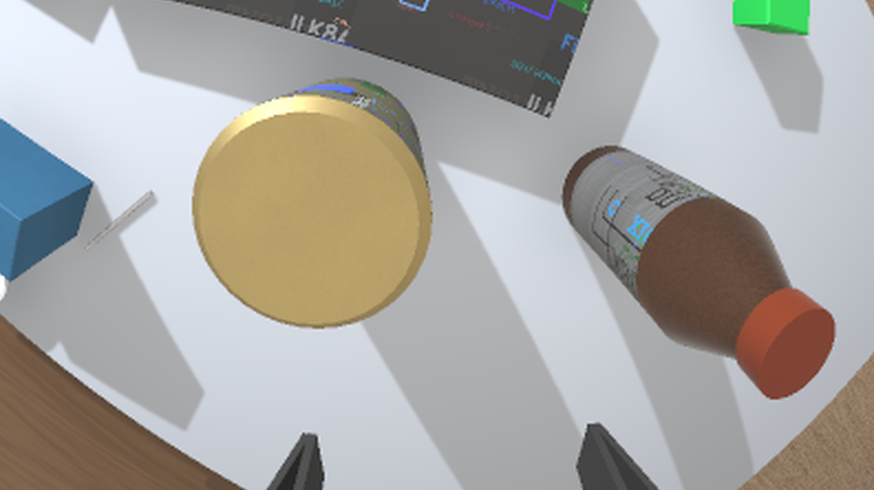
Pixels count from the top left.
Q: Tell me whether the jaws would still fall short of the driver bit once pushed 20 cm along their axis. Write 1 for yes and 0 for no.
A: 0
Q: Ignoring left-right and up-down, how far ahead of the fingers along the gripper's axis is the bottle?
A: about 3.3 cm
Q: how far in front of the tool tip is the box at 1,195, along the approach
A: about 8.9 cm
Q: For alignment with the point at 685,212, what lateral step should the arm take?
A: 8.2 cm right
Q: gripper-frame offset to the can?
A: 3.8 cm left / 5.4 cm up / 4.3 cm forward
Q: To point directly at the box at 1,195, which way does the arm need to shift in the wrist camera view, upward or downward?
A: up
